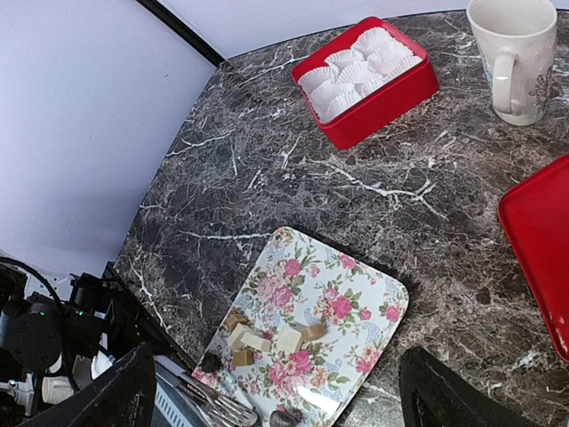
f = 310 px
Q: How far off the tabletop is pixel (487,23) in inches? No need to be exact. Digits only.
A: 4
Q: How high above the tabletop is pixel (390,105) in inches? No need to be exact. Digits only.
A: 1
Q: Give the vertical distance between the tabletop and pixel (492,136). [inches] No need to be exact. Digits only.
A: 0
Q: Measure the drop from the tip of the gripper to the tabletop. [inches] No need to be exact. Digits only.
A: 9
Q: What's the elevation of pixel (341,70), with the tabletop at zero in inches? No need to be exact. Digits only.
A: 1
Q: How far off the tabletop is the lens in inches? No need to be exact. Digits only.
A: 13
